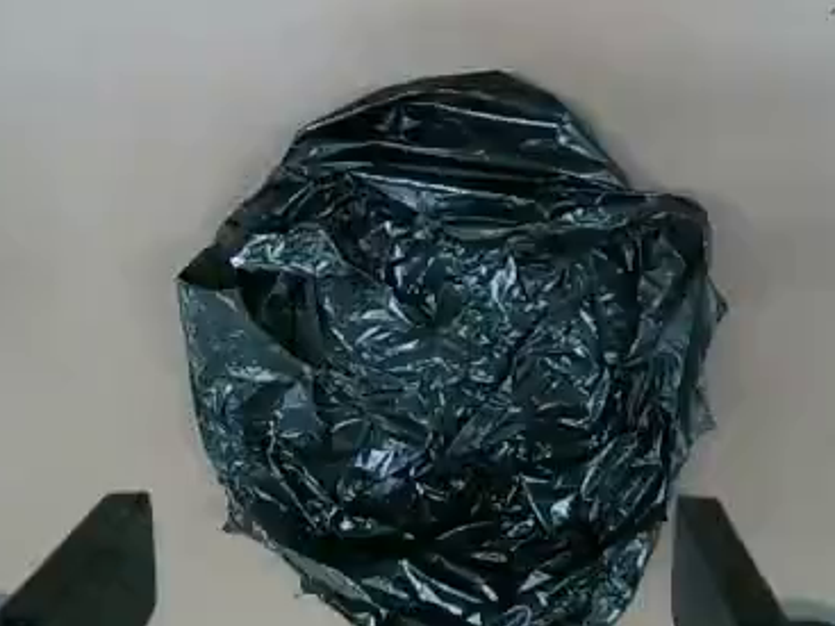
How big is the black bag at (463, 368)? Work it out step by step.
Actual span ≈ 32.7 cm
Opposite edges: (249, 201), (660, 522)
Apparent span = √((660 − 249)² + (522 − 201)²) = 521 px
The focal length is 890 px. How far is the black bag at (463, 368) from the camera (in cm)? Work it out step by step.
Depth = focal length × actual span ÷ apparent span = 890 × 32.7 ÷ 521 = 55.9 cm
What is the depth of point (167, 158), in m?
0.558
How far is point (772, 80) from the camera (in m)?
0.552
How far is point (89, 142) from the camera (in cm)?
55.6
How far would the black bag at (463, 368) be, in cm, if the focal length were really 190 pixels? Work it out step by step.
Depth = focal length × actual span ÷ apparent span = 190 × 32.7 ÷ 521 = 11.9 cm
